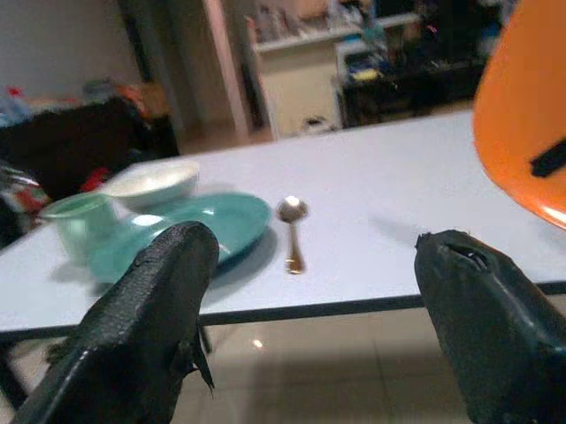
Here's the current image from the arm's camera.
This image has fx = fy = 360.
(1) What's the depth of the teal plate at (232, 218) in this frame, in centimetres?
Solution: Approx. 50.8 centimetres
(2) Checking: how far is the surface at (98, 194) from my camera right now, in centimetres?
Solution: Approx. 51.5 centimetres
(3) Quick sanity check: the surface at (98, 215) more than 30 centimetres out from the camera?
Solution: Yes
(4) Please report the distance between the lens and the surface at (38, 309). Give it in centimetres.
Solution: Approx. 40.4 centimetres
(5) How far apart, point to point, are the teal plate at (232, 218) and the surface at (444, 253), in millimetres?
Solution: Approx. 441 millimetres
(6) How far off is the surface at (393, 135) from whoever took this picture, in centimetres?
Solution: Approx. 83.8 centimetres
